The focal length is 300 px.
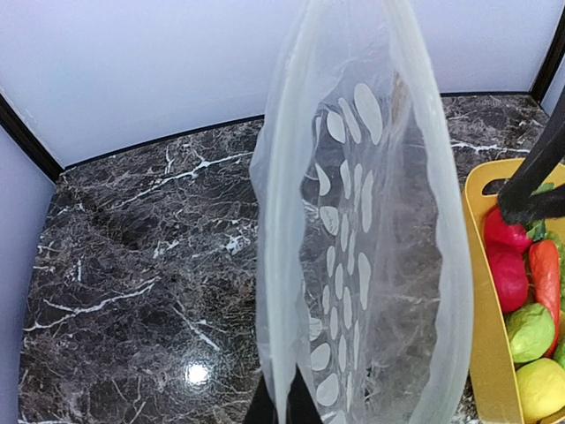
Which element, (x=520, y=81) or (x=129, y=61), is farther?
(x=520, y=81)

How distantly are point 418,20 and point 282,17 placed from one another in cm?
23.9

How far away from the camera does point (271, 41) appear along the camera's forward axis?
17.26 inches

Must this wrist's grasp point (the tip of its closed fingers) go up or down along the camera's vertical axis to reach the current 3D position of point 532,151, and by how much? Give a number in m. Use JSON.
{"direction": "up", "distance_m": 0.077}

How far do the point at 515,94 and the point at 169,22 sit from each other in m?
0.726

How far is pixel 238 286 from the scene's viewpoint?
371mm

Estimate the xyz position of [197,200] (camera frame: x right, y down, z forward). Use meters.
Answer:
(-0.119, -0.020, 0.455)

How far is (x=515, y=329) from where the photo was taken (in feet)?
0.744

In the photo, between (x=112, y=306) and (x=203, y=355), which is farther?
(x=112, y=306)

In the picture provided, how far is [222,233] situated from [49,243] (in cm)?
34.7

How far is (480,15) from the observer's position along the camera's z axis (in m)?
0.389

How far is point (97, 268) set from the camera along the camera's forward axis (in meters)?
0.413

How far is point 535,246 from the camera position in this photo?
26.8cm

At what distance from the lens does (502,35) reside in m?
0.417

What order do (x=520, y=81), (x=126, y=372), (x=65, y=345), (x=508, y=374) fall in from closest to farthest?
1. (x=508, y=374)
2. (x=126, y=372)
3. (x=65, y=345)
4. (x=520, y=81)

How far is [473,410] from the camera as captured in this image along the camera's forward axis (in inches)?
9.66

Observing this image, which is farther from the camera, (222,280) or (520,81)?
(520,81)

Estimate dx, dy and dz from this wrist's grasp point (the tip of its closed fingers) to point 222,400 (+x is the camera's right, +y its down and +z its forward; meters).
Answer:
(-0.063, 0.160, 0.206)

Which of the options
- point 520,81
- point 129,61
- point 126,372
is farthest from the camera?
point 520,81

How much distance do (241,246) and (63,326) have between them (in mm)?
312

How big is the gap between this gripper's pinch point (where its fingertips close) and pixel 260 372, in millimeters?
253

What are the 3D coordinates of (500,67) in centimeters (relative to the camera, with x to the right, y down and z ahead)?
(48.9, -31.6, 47.9)

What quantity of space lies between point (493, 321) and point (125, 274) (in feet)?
1.495

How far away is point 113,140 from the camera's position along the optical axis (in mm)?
556

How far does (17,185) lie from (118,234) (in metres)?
0.296

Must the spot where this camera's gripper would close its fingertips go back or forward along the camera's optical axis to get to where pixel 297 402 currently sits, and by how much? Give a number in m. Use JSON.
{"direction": "back", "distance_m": 0.027}

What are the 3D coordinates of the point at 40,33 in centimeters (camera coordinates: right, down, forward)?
(-39.2, -30.0, 33.5)
